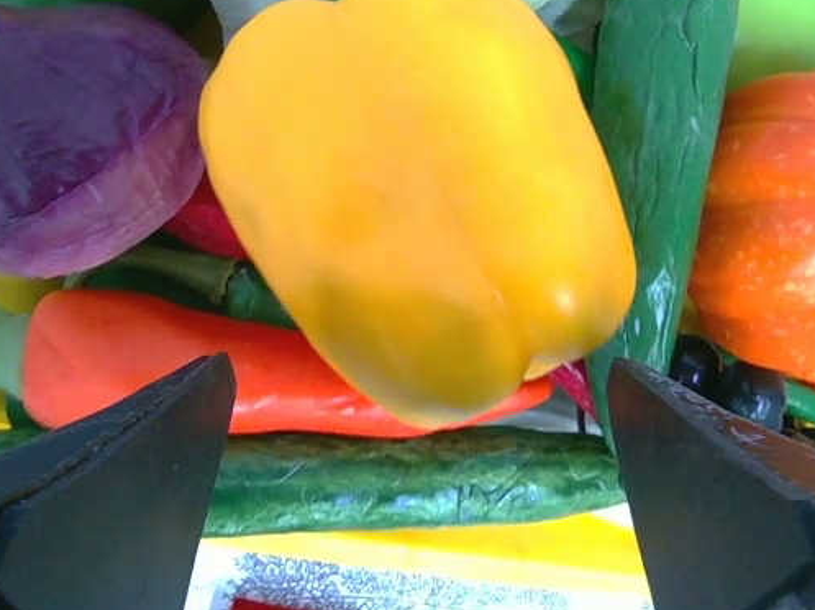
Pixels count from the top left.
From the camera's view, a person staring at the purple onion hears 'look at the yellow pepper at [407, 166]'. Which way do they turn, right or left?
right
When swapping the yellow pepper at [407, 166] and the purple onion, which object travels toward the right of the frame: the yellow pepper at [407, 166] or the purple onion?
the purple onion
